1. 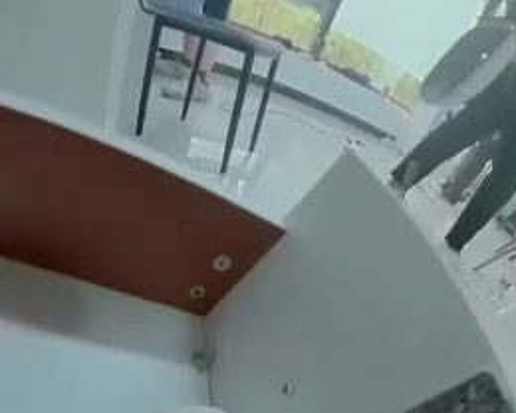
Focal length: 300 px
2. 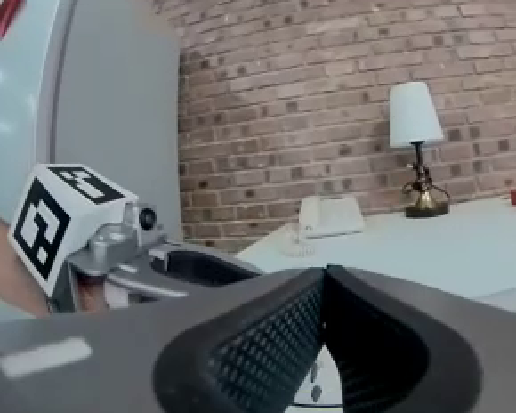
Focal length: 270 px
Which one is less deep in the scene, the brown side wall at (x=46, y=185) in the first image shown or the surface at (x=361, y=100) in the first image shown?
The brown side wall at (x=46, y=185) in the first image shown.

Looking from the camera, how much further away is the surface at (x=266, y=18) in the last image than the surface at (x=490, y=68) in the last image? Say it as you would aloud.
Twenty-eight centimetres.

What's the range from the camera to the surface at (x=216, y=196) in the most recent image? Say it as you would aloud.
One hundred five centimetres.

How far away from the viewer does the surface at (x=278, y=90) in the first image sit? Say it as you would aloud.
Two hundred ninety-nine centimetres.

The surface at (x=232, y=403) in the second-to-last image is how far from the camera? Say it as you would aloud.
Fifteen centimetres.

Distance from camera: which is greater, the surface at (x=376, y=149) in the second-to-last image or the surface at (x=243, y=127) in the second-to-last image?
The surface at (x=376, y=149) in the second-to-last image.

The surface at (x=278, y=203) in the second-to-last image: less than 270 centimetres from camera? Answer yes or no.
Yes.

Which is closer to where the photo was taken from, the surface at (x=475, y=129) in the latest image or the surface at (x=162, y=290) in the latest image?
The surface at (x=162, y=290) in the latest image.

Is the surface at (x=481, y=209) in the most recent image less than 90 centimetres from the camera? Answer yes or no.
Yes.

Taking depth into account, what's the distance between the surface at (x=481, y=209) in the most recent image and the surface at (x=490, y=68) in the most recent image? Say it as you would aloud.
Fifty-three centimetres.

